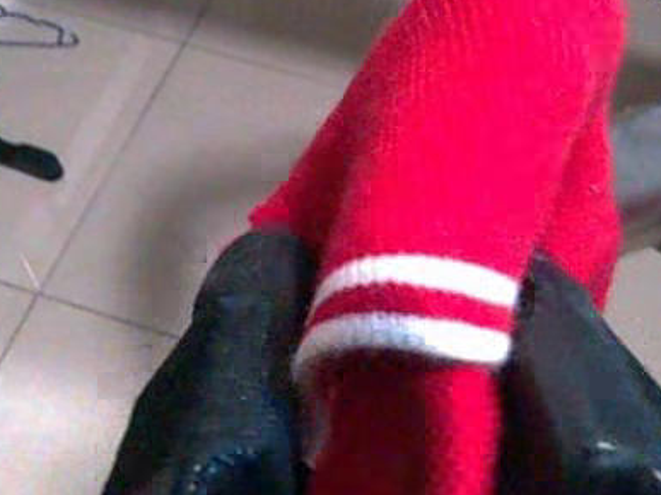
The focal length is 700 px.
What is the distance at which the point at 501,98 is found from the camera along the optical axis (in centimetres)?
6.8

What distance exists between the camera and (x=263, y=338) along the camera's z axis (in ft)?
0.204

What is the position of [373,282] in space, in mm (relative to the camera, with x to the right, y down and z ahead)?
(4, 3, 63)

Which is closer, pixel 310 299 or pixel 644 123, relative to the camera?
pixel 310 299

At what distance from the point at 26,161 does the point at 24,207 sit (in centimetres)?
7.2

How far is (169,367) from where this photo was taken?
0.063 metres

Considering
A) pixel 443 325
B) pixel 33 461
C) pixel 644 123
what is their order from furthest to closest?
pixel 33 461, pixel 644 123, pixel 443 325

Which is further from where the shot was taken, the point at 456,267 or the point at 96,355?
the point at 96,355

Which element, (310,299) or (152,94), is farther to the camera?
(152,94)

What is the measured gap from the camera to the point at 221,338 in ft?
0.203

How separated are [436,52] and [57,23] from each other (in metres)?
1.296

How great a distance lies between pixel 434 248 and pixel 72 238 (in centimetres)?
102.6

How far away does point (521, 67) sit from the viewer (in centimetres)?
6.9

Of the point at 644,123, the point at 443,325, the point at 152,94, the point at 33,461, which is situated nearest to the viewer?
the point at 443,325

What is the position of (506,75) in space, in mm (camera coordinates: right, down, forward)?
(18, -17, 69)

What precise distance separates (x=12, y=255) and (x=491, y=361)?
1039 millimetres

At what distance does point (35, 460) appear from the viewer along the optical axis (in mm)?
884

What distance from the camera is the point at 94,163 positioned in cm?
107.5

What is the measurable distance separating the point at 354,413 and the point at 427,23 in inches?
1.65

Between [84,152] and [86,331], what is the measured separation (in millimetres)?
298

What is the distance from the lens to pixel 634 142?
0.404 metres

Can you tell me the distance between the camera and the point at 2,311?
95.3cm

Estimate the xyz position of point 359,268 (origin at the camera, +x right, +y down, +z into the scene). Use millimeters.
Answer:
(3, 2, 65)
